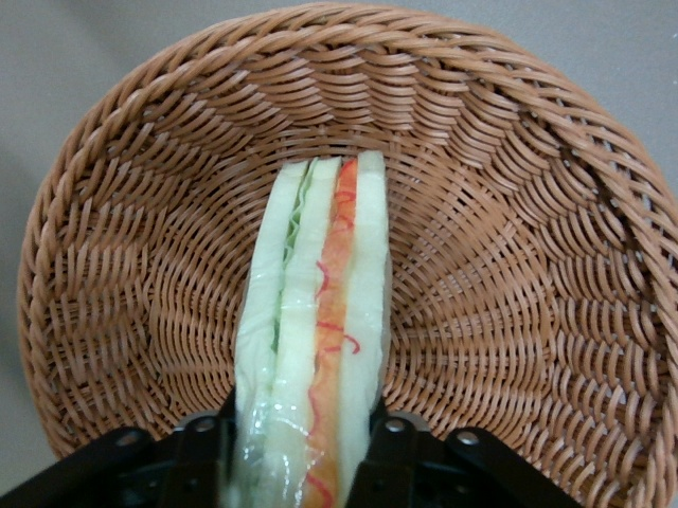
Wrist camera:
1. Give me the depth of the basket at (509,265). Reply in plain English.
Somewhere near 19.1 centimeters.
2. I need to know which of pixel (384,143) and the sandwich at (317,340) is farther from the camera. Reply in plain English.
Pixel (384,143) is deeper.
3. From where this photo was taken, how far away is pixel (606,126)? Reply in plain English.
Roughly 13.6 centimeters.
